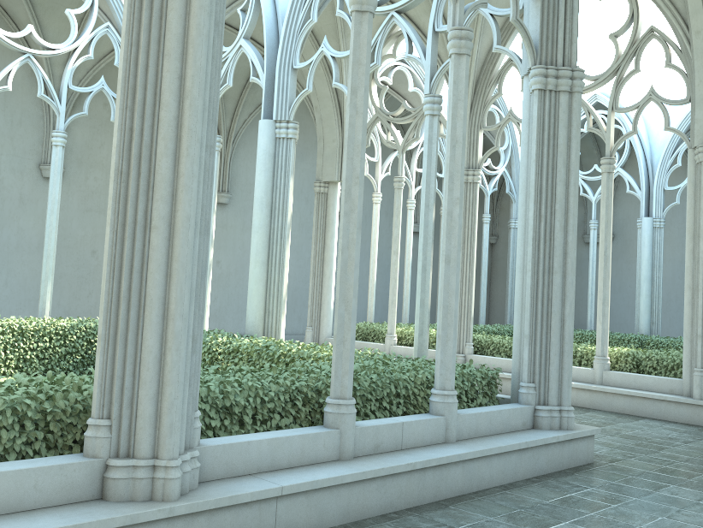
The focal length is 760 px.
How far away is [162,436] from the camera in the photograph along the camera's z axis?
4.45 metres

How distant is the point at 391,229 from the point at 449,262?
18.3m

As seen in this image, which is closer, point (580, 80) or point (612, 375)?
point (580, 80)

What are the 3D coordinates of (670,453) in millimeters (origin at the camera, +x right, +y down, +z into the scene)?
(3601, 2138, 8605)

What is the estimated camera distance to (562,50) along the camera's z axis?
25.8 ft

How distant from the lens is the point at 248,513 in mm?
4769

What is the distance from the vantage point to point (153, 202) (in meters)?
4.51

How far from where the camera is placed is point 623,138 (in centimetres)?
1235

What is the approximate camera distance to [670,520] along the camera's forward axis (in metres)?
5.89

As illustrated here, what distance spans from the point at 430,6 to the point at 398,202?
3935 millimetres

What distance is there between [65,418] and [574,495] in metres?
4.22

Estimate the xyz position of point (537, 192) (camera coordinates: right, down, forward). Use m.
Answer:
(1.91, -0.73, 7.77)

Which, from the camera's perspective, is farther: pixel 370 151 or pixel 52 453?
pixel 370 151

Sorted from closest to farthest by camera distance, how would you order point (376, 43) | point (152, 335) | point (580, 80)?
point (152, 335), point (580, 80), point (376, 43)

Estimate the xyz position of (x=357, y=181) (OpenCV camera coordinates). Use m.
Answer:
(0.04, -0.64, 5.86)

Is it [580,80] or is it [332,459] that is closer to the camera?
[332,459]

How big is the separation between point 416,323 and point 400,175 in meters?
7.13

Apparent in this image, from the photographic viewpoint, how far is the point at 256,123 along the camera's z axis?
21022 millimetres

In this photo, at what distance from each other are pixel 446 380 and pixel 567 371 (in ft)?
5.52

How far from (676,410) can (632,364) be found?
4.60 ft

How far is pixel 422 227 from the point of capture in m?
9.12

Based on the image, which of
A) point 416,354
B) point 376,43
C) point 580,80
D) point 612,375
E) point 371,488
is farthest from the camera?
point 612,375

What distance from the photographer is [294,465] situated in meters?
5.43
